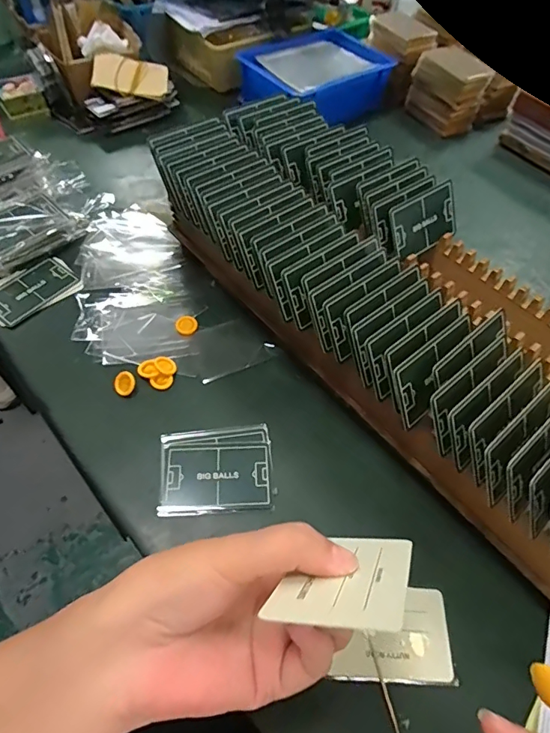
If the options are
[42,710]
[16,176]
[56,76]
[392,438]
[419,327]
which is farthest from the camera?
[56,76]

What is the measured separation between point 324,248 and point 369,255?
36mm

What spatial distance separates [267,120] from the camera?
45.5cm

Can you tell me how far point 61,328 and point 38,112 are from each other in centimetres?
41.5

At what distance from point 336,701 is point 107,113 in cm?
69.8

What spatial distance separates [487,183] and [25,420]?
1.16 meters

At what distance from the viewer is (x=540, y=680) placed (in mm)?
198

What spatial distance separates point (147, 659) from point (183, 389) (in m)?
0.24

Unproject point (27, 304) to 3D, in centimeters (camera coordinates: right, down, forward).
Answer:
(-24.5, -6.1, 44.2)

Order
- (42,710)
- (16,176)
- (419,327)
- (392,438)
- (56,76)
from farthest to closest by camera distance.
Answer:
1. (56,76)
2. (16,176)
3. (392,438)
4. (419,327)
5. (42,710)

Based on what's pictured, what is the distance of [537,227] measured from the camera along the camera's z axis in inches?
21.40

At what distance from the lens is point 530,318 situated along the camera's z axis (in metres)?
0.37

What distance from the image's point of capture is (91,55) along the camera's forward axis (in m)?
0.60

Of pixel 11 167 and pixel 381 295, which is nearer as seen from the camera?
pixel 381 295

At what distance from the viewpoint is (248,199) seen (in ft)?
1.25

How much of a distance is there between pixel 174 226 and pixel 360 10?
1.879 feet

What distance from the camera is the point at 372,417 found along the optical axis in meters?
0.37

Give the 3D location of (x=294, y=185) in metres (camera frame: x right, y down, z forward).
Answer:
(0.017, -0.161, 0.396)

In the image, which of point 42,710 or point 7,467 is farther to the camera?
point 7,467

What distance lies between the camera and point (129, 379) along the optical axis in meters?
0.39

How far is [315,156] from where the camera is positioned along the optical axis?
0.42m

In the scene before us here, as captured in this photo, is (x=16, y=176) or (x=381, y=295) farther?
(x=16, y=176)

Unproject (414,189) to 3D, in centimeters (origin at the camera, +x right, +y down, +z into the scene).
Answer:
(12.7, -16.1, 40.4)
